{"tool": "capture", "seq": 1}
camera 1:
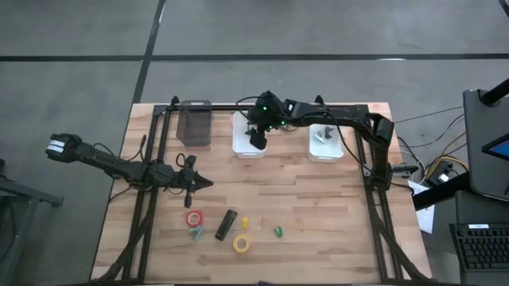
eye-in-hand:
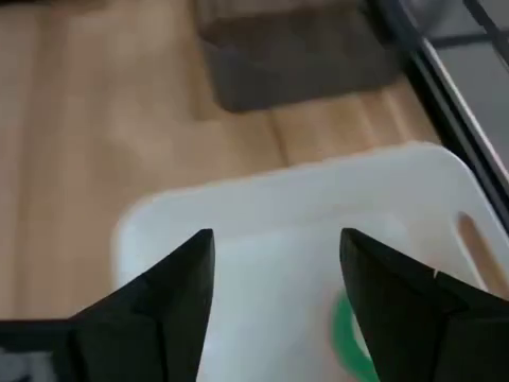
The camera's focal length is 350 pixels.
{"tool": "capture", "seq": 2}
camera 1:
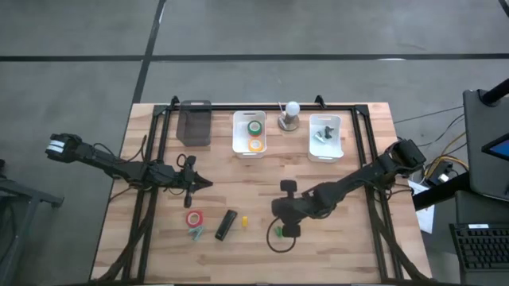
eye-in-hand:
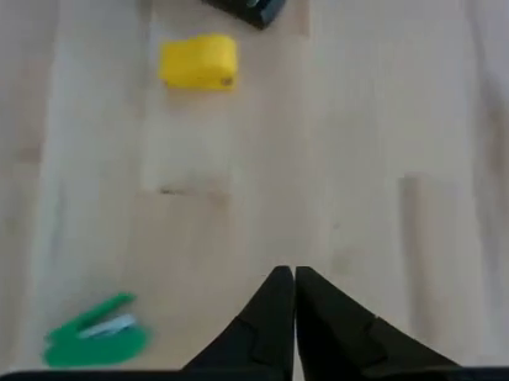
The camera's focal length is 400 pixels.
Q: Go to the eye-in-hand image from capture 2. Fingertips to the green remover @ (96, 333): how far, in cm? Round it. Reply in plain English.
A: The distance from the fingertips to the green remover @ (96, 333) is 10 centimeters.
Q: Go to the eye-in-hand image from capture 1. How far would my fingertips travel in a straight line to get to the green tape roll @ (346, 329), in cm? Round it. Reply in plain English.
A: The gap from the gripper tips to the green tape roll @ (346, 329) is around 11 centimeters.
